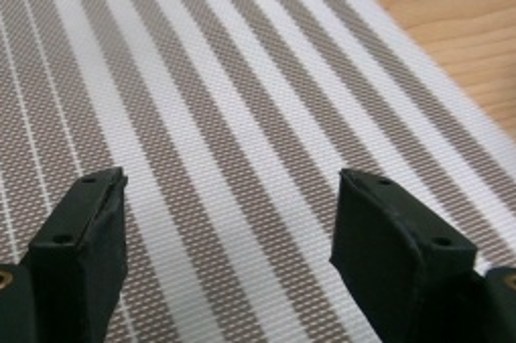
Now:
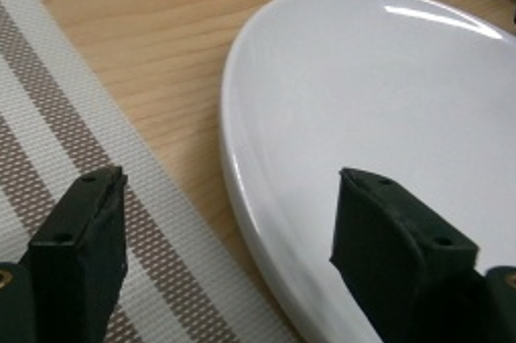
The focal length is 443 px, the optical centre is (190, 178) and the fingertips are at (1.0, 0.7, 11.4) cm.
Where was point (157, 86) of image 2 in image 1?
[493, 78]
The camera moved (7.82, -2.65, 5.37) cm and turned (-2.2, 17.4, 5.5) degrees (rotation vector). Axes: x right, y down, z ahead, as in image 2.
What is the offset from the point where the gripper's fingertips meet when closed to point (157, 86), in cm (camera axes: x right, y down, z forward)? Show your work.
Same point in image 1: (493, 78)
Lens distortion: small
With the camera's turn undone = (493, 78) rotated by (2.2, -17.4, -5.5) degrees = (317, 56)
Parallax in x = 317 - 157 = 160 px
Pixels from centre = 317 - 190 = 127 px
Depth = (focal length * move right - pixels from centre * move ahead) / parallax = (443 * 7.82 - 127 * 5.37) / 160 = (3464.26 - 681.99) / 160 = 2782.27 / 160 = 17.4 cm
Right of the camera = (x - centre x) * depth / focal length = (157 - 190) * 17.4 / 443 = -1.3 cm
Down from the camera = (y - centre y) * depth / focal length = (86 - 178) * 17.4 / 443 = -3.6 cm
From the fingertips = (right, down, depth) - fingertips = (-1.3, -3.6, 17.4) - (1.0, 0.7, 11.4) = (-2.3, -4.3, 6.0) cm
Would the fingertips close on that exact spot? no
